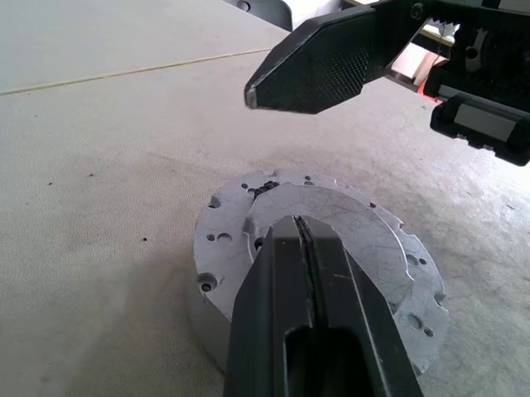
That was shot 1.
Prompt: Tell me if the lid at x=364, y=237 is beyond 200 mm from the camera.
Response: no

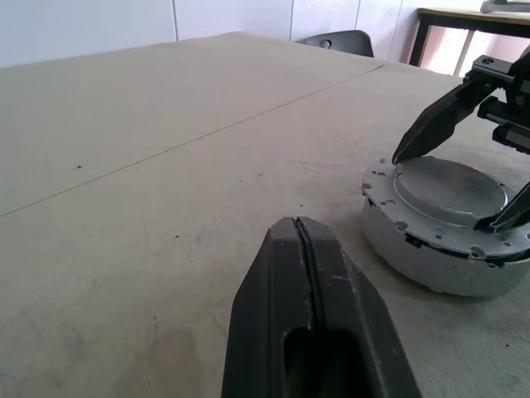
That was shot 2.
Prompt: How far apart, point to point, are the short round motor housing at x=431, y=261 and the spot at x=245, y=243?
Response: 100 mm

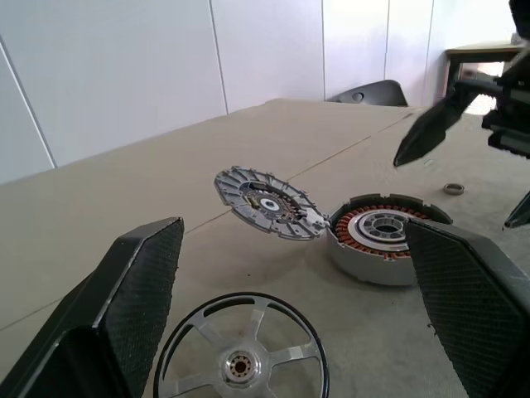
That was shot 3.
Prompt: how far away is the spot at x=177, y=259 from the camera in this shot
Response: 98 mm

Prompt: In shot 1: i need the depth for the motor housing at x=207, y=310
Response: 92 mm

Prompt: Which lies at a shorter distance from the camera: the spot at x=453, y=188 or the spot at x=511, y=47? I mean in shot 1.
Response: the spot at x=511, y=47

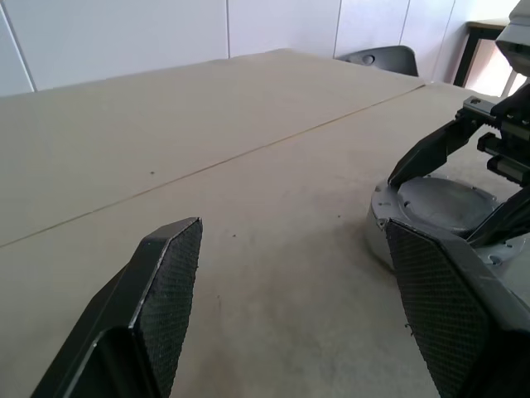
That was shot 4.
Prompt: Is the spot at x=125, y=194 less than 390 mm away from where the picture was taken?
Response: yes

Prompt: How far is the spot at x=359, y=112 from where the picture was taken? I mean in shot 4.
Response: 460 mm

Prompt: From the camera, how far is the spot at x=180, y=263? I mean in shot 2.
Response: 176 mm

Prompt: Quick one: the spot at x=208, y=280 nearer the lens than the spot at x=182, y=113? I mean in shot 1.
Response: yes

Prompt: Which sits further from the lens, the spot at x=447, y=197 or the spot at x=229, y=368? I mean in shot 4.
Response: the spot at x=447, y=197

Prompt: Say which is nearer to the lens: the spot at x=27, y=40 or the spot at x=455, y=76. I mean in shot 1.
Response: the spot at x=455, y=76

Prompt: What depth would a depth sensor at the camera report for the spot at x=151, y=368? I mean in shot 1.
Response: 100 mm

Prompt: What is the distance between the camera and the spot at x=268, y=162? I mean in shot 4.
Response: 333 mm

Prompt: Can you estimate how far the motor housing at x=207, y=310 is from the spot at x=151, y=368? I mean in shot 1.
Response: 30 mm

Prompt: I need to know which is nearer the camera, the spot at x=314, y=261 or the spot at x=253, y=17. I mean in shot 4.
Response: the spot at x=314, y=261

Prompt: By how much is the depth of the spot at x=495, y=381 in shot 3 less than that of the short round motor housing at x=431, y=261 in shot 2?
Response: 98 mm

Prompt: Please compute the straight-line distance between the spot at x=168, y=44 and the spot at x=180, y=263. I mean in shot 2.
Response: 587 mm

